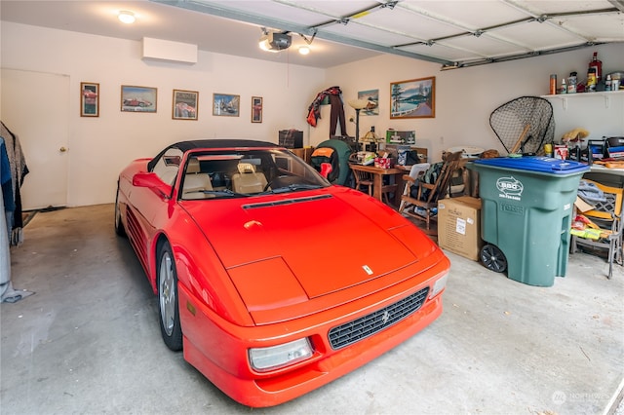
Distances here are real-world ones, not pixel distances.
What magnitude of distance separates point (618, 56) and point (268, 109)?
214 inches

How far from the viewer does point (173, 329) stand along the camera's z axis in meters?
1.82

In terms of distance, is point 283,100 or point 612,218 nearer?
point 612,218

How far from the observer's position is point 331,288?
1.46m

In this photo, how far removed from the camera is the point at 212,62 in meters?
6.29

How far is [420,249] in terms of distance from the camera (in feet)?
6.26

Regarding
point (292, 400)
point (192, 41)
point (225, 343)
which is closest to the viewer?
point (225, 343)

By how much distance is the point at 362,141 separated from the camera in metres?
6.16

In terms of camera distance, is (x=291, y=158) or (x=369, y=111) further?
(x=369, y=111)

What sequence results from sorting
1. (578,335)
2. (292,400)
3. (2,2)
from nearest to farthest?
(292,400)
(578,335)
(2,2)

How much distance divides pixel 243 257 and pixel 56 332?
4.71 ft

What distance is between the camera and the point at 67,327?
6.94 ft

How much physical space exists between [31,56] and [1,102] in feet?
2.54

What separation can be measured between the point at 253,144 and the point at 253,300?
1656 millimetres

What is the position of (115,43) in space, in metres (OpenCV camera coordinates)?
(-3.11, -2.60, 5.41)

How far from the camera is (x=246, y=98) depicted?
22.2 feet

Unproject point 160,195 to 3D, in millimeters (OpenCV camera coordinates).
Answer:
(-1013, -81, 2283)

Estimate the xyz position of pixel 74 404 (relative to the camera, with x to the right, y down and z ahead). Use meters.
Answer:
(-1.04, 0.86, 1.49)

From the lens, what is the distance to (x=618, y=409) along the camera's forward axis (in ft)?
5.12

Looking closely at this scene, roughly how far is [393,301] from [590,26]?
323cm

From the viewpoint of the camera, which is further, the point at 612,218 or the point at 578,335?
the point at 612,218

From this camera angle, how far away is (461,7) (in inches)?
106

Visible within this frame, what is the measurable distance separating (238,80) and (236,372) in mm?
6281
